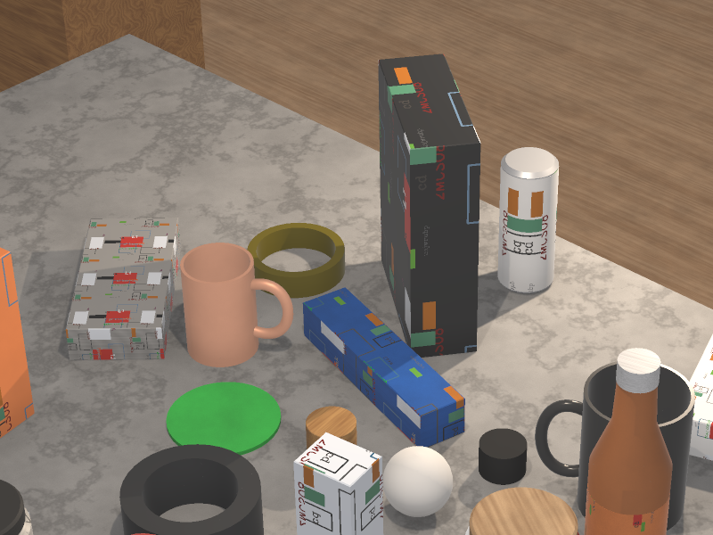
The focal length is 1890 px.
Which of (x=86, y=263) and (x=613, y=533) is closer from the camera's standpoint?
(x=613, y=533)

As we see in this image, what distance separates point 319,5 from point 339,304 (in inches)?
89.02

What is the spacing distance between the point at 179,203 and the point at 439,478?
0.545m

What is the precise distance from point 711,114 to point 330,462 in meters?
2.338

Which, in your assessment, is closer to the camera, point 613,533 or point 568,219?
point 613,533

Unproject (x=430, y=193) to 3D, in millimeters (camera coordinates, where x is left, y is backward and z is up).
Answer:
(-62, -1610, 62)

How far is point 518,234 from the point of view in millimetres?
1747

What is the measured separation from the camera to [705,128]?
3459 mm

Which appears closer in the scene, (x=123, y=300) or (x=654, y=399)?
(x=654, y=399)

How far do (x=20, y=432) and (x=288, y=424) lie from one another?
9.07 inches

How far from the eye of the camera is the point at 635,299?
5.829 feet

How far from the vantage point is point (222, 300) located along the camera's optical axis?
166.2 centimetres

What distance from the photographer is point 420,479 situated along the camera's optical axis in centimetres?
149.8

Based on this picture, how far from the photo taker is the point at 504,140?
343.9 cm

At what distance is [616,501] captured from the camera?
1.356 m

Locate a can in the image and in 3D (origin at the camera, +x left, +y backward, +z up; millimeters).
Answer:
[528, 219], at (-157, -1735, 44)

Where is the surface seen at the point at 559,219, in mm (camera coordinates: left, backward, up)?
(-344, -3218, 81)

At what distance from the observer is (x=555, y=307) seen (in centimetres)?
176.9
